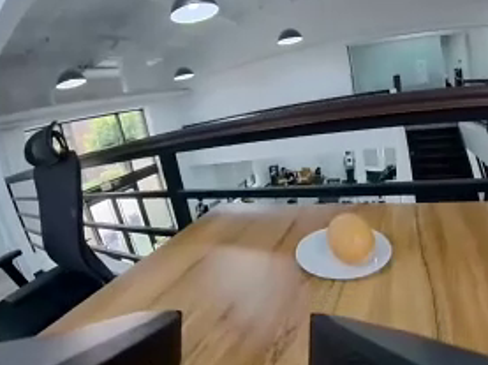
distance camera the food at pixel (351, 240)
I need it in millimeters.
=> It's roughly 380 mm from the lens.
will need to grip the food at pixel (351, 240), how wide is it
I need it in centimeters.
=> Something like 7.8 cm.
